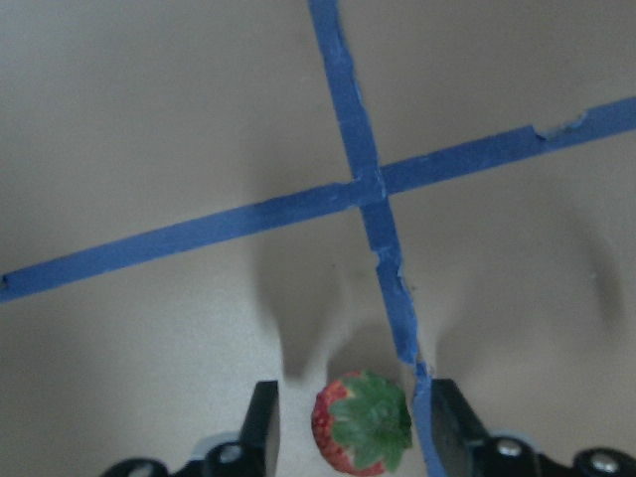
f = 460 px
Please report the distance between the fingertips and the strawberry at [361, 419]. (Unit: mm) 16 mm
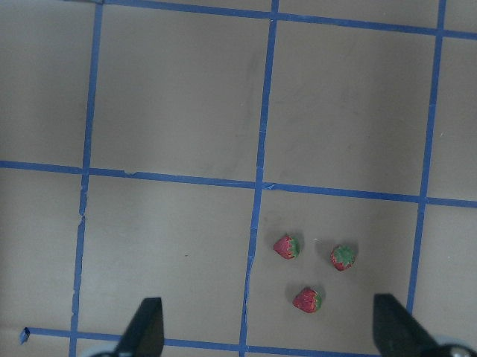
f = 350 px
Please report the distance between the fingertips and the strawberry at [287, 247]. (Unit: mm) 312 mm
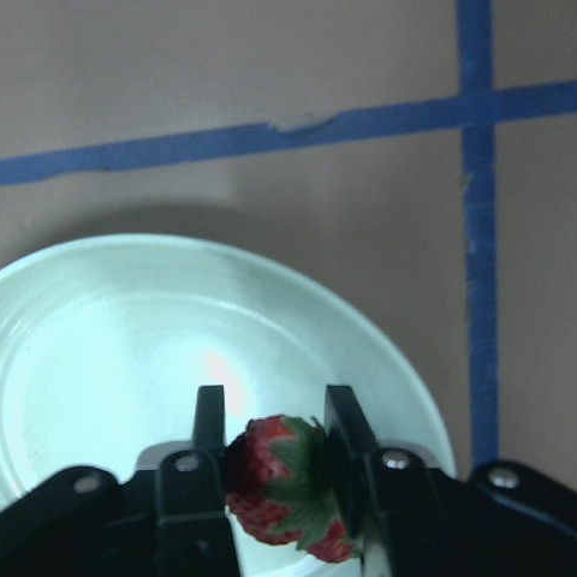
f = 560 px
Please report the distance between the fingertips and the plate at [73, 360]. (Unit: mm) 92 mm
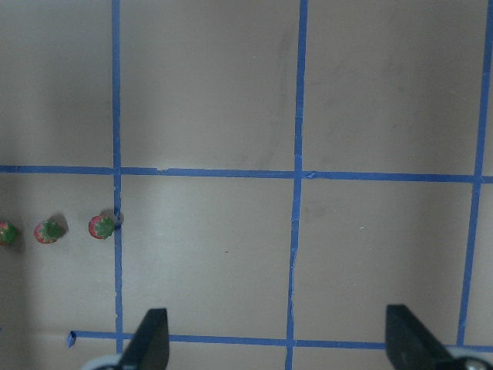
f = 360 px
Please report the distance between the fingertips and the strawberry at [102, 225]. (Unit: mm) 362 mm
